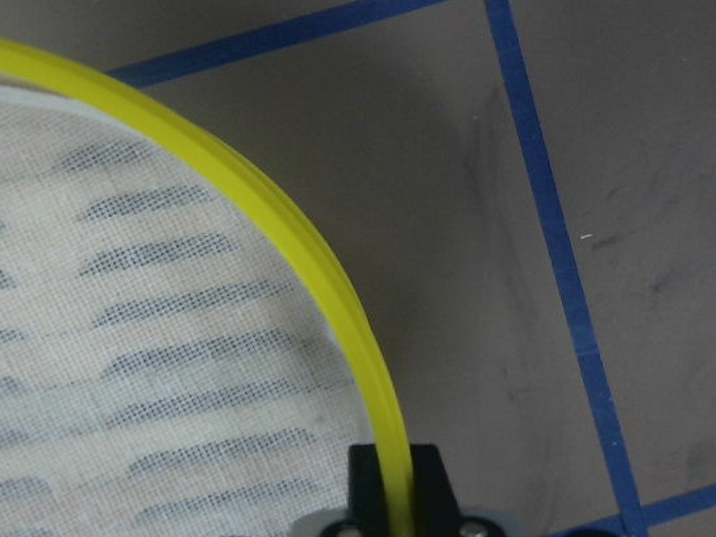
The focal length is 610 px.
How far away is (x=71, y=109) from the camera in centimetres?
15.1

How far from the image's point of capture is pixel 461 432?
0.257 meters

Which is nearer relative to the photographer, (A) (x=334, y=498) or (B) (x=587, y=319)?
(A) (x=334, y=498)

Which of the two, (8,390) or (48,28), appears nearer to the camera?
(8,390)

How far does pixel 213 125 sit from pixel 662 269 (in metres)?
0.195

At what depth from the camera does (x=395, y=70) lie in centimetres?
24.4

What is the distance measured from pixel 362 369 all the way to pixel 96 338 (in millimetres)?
79

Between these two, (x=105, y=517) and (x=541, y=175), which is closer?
(x=105, y=517)

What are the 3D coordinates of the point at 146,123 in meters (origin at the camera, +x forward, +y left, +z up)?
(0.127, 0.044, 0.031)

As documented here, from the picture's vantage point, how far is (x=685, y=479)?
0.865 feet

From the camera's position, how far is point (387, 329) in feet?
0.829

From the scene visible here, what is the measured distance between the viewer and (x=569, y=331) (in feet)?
0.840

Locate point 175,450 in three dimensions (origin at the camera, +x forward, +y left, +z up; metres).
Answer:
(0.173, 0.052, -0.052)

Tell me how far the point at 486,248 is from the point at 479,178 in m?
0.029

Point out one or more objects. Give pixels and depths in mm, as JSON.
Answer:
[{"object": "top tray", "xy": [261, 200], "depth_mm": 132}]

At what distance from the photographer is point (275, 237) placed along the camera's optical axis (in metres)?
0.137

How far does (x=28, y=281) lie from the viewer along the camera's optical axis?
0.544 feet

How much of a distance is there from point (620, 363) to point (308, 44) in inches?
7.29
